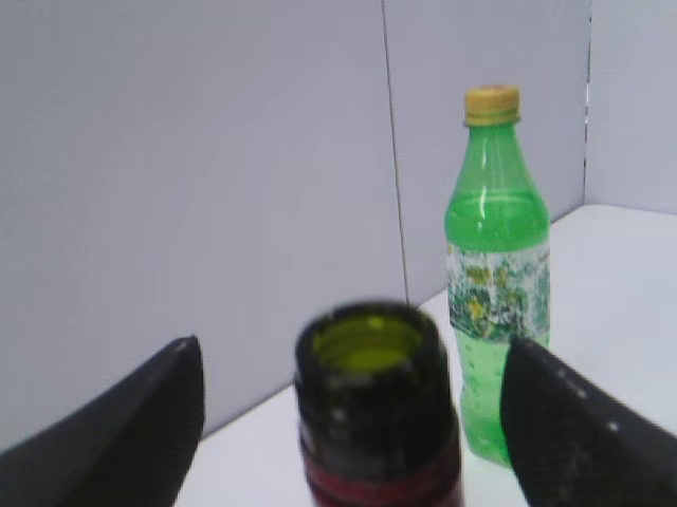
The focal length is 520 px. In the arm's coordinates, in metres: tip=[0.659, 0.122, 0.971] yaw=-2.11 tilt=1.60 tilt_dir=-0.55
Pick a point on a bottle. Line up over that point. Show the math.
Bottle: pixel (497, 221)
Where the gripper would land: below the picture
Gap right in the picture ≈ 0.085 m
Gap up in the picture ≈ 0.186 m
Picture right, in the arm's axes = (cos(yaw), sin(yaw)) = (cos(-2.11), sin(-2.11)) = (-0.513, -0.858)
Picture up, in the arm's axes = (-sin(yaw), cos(yaw)) = (0.858, -0.513)
Move = gap right · picture right + gap up · picture up = 0.085 · (-0.513, -0.858) + 0.186 · (0.858, -0.513) = (0.116, -0.168) m
Goal = tip + move = (0.659, 0.122) + (0.116, -0.168) = (0.775, -0.046) m
Length of the move = √(0.116² + (-0.168)²) = 0.204 m
Lined up already (within 0.02 m)? 0.204 ≥ 0.02, so no
